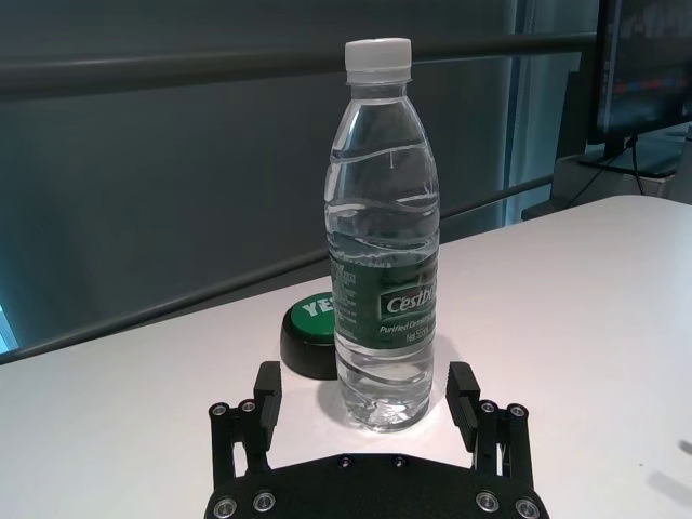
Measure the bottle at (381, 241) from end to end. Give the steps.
Physical size ≈ 22.4 cm
Edge pixels: (381, 39), (381, 430)
Apparent size = 430 − 39 = 391 px
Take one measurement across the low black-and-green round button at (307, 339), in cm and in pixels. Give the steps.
Physical size ≈ 6.5 cm
Edge pixels: (306, 297), (309, 376)
Apparent size = √((309 − 306)² + (376 − 297)²) = 79 px
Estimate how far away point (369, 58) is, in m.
0.19
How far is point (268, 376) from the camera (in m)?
0.16
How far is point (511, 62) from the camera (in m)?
1.14
